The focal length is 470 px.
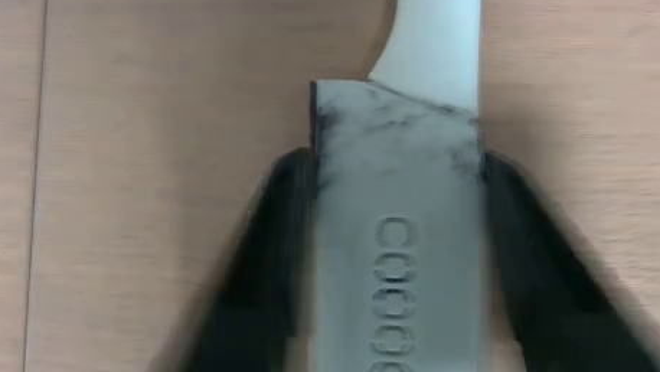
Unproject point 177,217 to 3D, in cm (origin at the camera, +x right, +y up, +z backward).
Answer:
(-4.5, -0.9, -14.4)

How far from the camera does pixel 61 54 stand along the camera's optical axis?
15.2 centimetres

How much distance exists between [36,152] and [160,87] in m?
0.043

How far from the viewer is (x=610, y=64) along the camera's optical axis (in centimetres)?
13.9

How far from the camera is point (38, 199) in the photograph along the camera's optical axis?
0.485ft

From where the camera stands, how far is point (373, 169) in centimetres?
12.1

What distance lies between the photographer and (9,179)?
149 mm

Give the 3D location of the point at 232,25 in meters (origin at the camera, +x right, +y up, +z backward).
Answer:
(-0.030, 0.050, -0.149)

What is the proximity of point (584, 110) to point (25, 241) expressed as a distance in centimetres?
17.4

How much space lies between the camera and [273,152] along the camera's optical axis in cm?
14.4

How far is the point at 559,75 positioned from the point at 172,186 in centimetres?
12.3

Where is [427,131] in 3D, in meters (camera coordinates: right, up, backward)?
(0.026, 0.014, -0.122)

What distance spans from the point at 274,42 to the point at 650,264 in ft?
0.434

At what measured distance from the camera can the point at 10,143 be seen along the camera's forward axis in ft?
0.493

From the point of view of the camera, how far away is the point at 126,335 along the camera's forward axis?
0.142 metres

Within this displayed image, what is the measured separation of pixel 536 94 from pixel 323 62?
0.066m

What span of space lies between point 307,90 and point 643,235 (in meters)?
0.111

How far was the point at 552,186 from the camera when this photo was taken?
137mm
